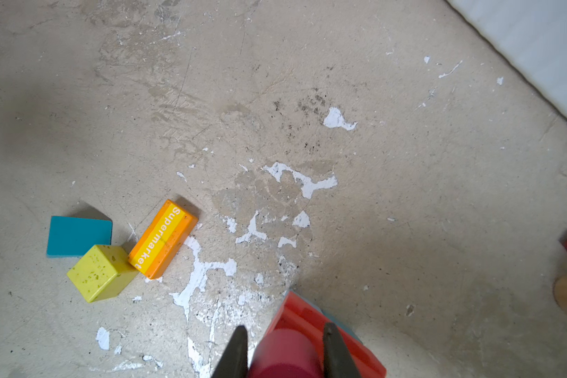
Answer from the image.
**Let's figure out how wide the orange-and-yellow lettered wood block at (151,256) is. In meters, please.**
0.030 meters

